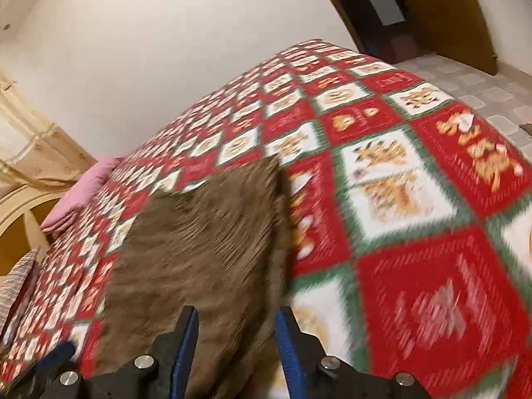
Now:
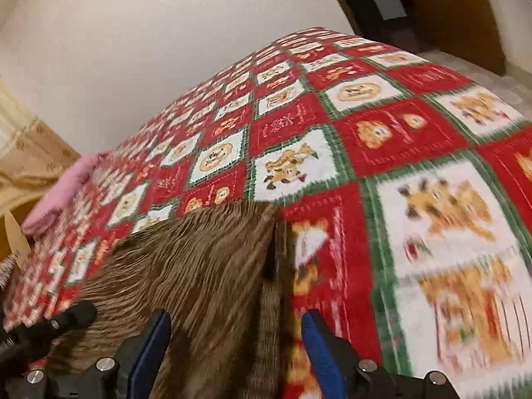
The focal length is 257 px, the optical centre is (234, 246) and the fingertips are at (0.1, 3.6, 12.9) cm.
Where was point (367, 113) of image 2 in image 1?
[341, 110]
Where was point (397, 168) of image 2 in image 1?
[355, 139]
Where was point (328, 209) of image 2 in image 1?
[312, 164]
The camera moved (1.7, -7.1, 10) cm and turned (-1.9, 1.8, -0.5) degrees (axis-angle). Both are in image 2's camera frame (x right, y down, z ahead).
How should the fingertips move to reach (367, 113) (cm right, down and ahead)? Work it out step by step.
In image 1: (341, 110)
Lens distortion: significant, but it mostly cancels in the depth
Corrected for the turn = (341, 110) rotated by (1.9, -1.8, 0.5) degrees = (335, 102)
Shift in x = 335 − 367 = -32 px
Pixels from centre = 335 − 234 = 101 px
Depth = (focal length × move right − pixels from centre × move ahead) / shift = (257 × 1.7 − 101 × 10) / (-32) = (436.9 − 1010) / (-32) = -573.1 / (-32) = 17.9 cm
Right of the camera ≈ 11.5 cm
Down from the camera ≈ -11.5 cm
Offset = (right, down, depth) − fingertips = (11.5, -11.5, 17.9) − (0.1, 3.6, 12.9) = (11.4, -15.1, 5.0) cm
If I closed now, would that point be between the fingertips? no
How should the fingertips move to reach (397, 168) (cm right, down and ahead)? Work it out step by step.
In image 1: (355, 139)
Lens distortion: significant, but it mostly cancels in the depth
Corrected for the turn = (355, 139) rotated by (1.9, -1.8, 0.5) degrees = (348, 132)
Shift in x = 348 − 397 = -49 px
Pixels from centre = 348 − 234 = 114 px
Depth = (focal length × move right − pixels from centre × move ahead) / shift = (257 × 1.7 − 114 × 10) / (-49) = (436.9 − 1140) / (-49) = -703.1 / (-49) = 14.3 cm
Right of the camera ≈ 11.1 cm
Down from the camera ≈ -5.3 cm
Offset = (right, down, depth) − fingertips = (11.1, -5.3, 14.3) − (0.1, 3.6, 12.9) = (11.0, -8.9, 1.4) cm
If I closed now, would that point be between the fingertips? no
